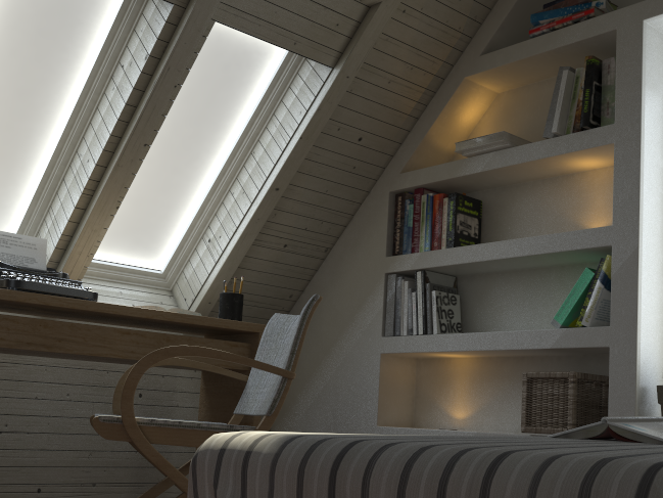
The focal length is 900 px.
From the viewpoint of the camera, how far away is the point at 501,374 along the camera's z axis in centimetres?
329

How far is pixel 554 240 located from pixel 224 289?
1.24m

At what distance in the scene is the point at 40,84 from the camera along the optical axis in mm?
3119

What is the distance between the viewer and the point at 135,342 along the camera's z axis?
305 centimetres

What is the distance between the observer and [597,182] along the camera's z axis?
312 cm

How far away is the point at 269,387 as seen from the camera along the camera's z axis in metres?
2.46

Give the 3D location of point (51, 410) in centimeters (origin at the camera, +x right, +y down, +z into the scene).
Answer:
(-103, 60, 335)

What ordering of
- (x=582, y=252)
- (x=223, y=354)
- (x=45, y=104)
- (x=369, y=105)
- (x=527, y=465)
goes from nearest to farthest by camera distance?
(x=527, y=465) < (x=223, y=354) < (x=582, y=252) < (x=45, y=104) < (x=369, y=105)

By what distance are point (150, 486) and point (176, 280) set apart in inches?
33.6

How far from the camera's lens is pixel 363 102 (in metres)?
3.41

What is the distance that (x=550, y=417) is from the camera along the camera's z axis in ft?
9.24

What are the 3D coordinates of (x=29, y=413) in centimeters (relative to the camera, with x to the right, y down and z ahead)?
(-110, 60, 330)

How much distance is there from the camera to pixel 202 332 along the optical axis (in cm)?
347

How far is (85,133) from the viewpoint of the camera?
3.20 m

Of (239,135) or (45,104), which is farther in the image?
(239,135)

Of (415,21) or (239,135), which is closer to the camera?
(415,21)

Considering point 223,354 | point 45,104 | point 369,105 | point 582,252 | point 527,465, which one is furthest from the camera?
point 369,105

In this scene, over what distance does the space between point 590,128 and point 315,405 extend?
1.62m

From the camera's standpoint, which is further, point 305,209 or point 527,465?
point 305,209

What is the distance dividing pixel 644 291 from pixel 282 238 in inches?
60.1

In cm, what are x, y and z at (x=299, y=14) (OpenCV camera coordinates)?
(-10, -77, 305)

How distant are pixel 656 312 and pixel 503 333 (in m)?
0.54

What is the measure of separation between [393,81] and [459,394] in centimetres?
121
